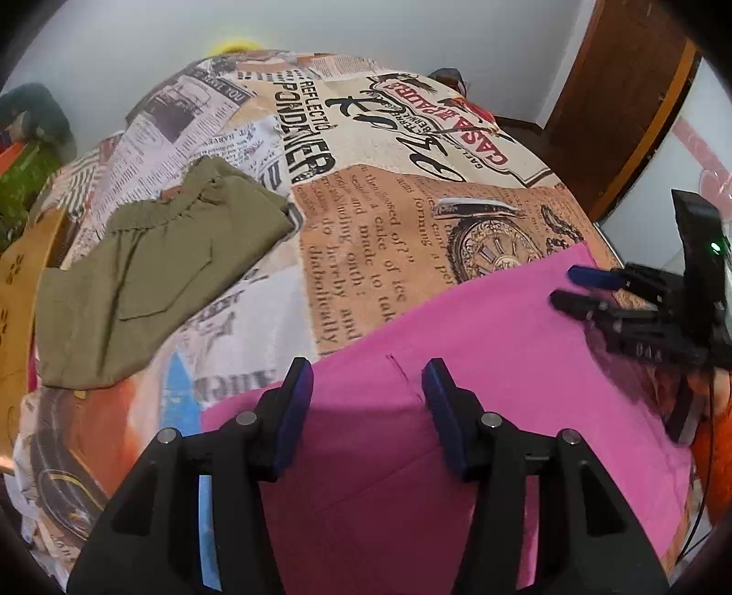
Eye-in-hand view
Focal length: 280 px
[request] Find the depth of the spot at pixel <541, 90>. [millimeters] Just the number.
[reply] 1348
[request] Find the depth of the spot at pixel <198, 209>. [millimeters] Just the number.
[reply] 244
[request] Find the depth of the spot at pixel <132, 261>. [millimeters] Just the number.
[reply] 212
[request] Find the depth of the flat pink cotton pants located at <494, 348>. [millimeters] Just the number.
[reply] 141
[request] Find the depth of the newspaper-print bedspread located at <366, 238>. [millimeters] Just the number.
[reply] 171
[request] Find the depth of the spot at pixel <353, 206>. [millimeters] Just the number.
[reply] 182
